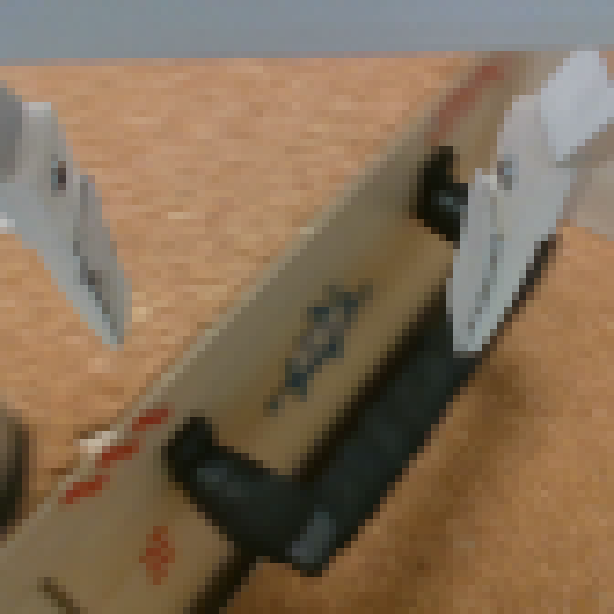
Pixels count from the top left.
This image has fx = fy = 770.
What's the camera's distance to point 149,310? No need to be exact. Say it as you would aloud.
twenty-nine centimetres
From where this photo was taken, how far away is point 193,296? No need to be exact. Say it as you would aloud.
twenty-nine centimetres
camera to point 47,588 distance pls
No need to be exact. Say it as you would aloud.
twenty-eight centimetres
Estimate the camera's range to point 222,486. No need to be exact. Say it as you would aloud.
thirty-one centimetres
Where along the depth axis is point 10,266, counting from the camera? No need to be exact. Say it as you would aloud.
thirty centimetres
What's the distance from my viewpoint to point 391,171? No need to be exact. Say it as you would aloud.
thirty-five centimetres
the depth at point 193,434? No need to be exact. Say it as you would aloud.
thirty-one centimetres
